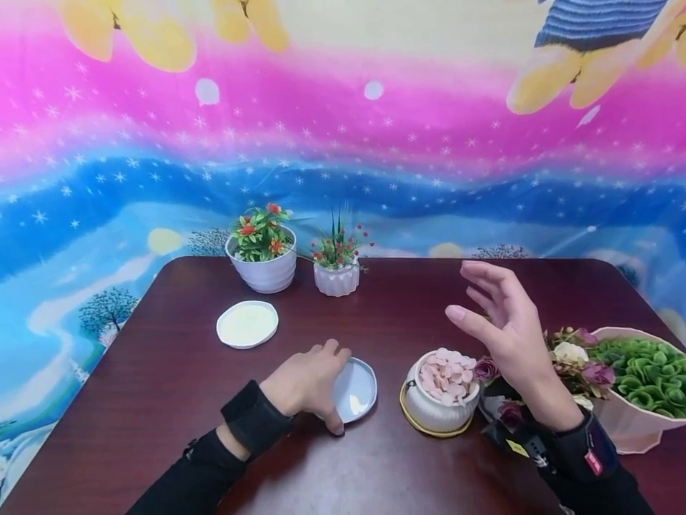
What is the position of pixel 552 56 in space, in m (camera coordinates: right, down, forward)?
(0.260, -0.280, 0.409)

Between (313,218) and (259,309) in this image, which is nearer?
(259,309)

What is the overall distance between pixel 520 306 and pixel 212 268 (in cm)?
66.1

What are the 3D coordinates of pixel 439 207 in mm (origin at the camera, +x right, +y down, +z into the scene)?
(190, -111, 653)

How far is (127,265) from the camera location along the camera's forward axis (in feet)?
2.07

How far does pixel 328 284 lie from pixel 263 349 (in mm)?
171

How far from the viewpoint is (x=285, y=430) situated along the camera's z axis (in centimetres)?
37.4

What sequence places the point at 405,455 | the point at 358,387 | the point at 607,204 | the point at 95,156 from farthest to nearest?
1. the point at 607,204
2. the point at 95,156
3. the point at 358,387
4. the point at 405,455

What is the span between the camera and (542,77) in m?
0.43

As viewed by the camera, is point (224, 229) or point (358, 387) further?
point (224, 229)

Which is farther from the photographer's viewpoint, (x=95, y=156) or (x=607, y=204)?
(x=607, y=204)

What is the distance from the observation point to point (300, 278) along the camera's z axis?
2.321 ft

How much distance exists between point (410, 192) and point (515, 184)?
0.21 meters

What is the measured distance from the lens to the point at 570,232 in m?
0.68

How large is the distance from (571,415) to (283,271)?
0.48 m

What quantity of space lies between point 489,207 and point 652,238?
0.36 m

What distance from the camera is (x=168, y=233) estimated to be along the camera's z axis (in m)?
0.70

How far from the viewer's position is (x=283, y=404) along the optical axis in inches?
14.75

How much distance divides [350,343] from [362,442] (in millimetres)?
165

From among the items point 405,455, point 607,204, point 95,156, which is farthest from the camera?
point 607,204

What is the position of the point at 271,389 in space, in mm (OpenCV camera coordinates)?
(-81, 167, 385)

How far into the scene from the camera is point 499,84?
0.45 meters

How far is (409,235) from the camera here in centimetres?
71.9
